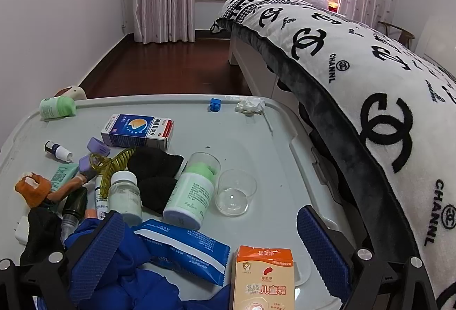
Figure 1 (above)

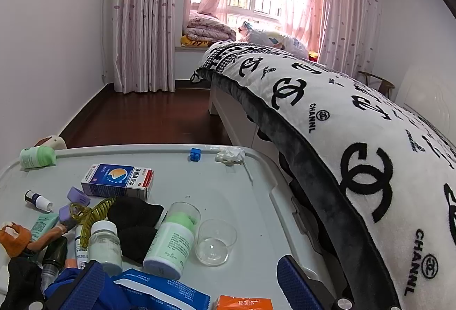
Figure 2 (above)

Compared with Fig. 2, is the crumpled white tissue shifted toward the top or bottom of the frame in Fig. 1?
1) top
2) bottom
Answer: 1
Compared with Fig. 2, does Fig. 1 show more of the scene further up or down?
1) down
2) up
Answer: 1
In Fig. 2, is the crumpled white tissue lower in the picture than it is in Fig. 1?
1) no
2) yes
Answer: 2
